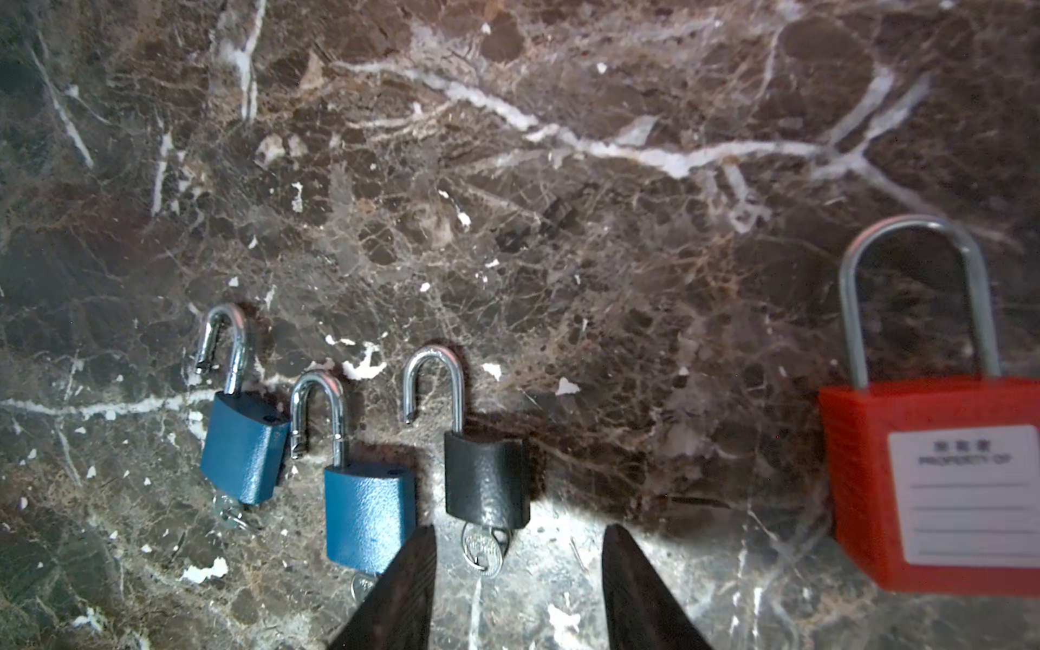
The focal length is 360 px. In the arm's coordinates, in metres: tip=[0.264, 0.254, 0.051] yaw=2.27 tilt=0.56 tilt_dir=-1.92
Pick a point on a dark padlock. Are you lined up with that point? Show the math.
Dark padlock: pixel (485, 468)
Spot straight below the gripper: (544, 486)
Error right in the image ≈ -0.018 m
Error up in the image ≈ 0.008 m
Image right, in the arm's axes = (cos(yaw), sin(yaw)) = (cos(2.27), sin(2.27)) = (-0.644, 0.765)
Image up, in the arm's axes = (-sin(yaw), cos(yaw)) = (-0.765, -0.644)
Move = error right × image right + error up × image up = -0.018 × (-0.644, 0.765) + 0.008 × (-0.765, -0.644) = (0.005, -0.019) m
Target = tip + move = (0.264, 0.254) + (0.005, -0.019) = (0.269, 0.235) m
Length of the move = √(0.005² + (-0.019)²) = 0.01965 m
Lined up (within 0.02 m)? 0.01965 < 0.02, so yes
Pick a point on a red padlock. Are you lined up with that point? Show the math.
Red padlock: pixel (933, 445)
Spot straight below the gripper: (544, 486)
Error right in the image ≈ 0.099 m
Error up in the image ≈ 0.026 m
Image right, in the arm's axes = (cos(yaw), sin(yaw)) = (cos(2.27), sin(2.27)) = (-0.644, 0.765)
Image up, in the arm's axes = (-sin(yaw), cos(yaw)) = (-0.765, -0.644)
Move = error right × image right + error up × image up = 0.099 × (-0.644, 0.765) + 0.026 × (-0.765, -0.644) = (-0.084, 0.059) m
Target = tip + move = (0.264, 0.254) + (-0.084, 0.059) = (0.180, 0.313) m
Length of the move = √((-0.084)² + 0.059²) = 0.103 m
Lined up (within 0.02 m)? 0.103 ≥ 0.02, so no
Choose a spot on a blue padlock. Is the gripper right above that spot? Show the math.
Blue padlock: pixel (244, 450)
Spot straight below the gripper: (544, 486)
Error right in the image ≈ -0.126 m
Error up in the image ≈ 0.008 m
Image right, in the arm's axes = (cos(yaw), sin(yaw)) = (cos(2.27), sin(2.27)) = (-0.644, 0.765)
Image up, in the arm's axes = (-sin(yaw), cos(yaw)) = (-0.765, -0.644)
Move = error right × image right + error up × image up = -0.126 × (-0.644, 0.765) + 0.008 × (-0.765, -0.644) = (0.075, -0.102) m
Target = tip + move = (0.264, 0.254) + (0.075, -0.102) = (0.339, 0.152) m
Length of the move = √(0.075² + (-0.102)²) = 0.127 m
Lined up (within 0.02 m)? 0.127 ≥ 0.02, so no
